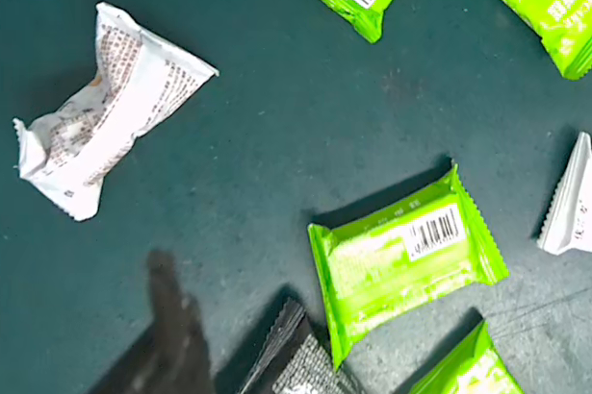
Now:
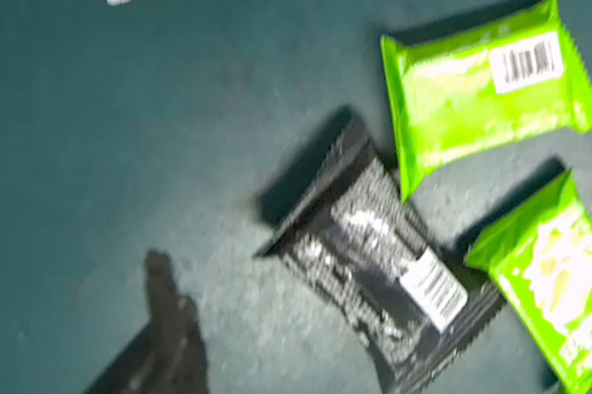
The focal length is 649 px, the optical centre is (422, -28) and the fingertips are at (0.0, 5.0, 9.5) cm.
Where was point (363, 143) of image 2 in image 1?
[299, 320]
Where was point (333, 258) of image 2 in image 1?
out of view
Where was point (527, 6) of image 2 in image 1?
[434, 179]
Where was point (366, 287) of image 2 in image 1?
out of view
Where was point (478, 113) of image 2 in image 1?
[396, 282]
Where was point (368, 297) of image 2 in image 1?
out of view
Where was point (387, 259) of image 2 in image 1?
out of view
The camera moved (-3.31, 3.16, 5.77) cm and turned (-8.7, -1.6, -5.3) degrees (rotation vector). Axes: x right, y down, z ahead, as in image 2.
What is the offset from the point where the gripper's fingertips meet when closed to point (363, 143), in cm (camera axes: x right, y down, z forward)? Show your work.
In image 1: (299, 320)
Lens distortion: small
Without the rotation = (299, 320) rotated by (8.7, 1.6, 5.3) degrees = (300, 190)
Shift in x = 300 - 363 = -63 px
Pixels from centre = 300 - 422 = -122 px
Depth = (focal length * move right - pixels from centre * move ahead) / shift = (649 * (-3.31) - (-122) * 5.77) / (-63) = (-2148.19 - (-703.94)) / (-63) = -1444.25 / (-63) = 22.9 cm
Right of the camera: about -2.1 cm
Down from the camera: about 5.7 cm
Offset = (right, down, depth) - fingertips = (-2.1, 5.7, 22.9) - (0.0, 5.0, 9.5) = (-2.1, 0.7, 13.4) cm
Between the fingers? no
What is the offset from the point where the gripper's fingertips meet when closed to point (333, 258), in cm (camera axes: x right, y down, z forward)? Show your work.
In image 1: out of view, so can't triangulate
Depth: about 22.0 cm
Right of the camera: about -3.0 cm
Down from the camera: about 9.1 cm
Offset = (right, down, depth) - fingertips = (-3.0, 9.1, 22.0) - (0.0, 5.0, 9.5) = (-3.0, 4.1, 12.5) cm
Between the fingers? no
